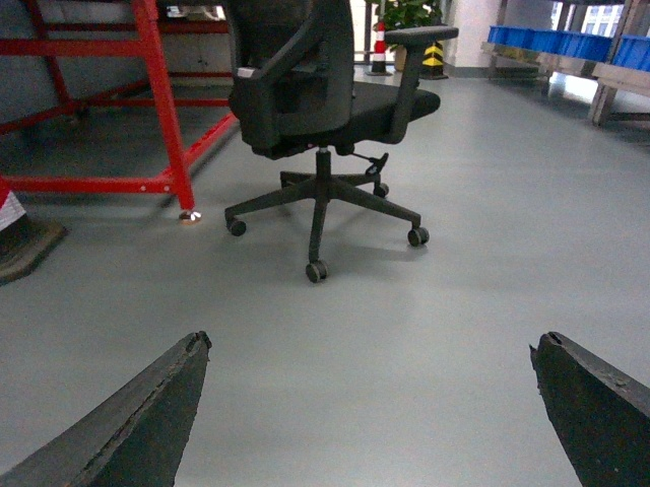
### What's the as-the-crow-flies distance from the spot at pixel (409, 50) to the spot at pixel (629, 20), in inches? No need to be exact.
84

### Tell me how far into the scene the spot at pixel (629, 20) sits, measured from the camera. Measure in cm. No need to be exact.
230

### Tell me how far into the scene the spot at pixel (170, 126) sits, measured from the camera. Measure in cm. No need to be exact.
126

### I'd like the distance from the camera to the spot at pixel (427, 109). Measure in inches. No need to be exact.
48

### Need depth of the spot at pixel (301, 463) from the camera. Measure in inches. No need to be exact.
27

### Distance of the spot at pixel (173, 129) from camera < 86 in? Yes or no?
yes

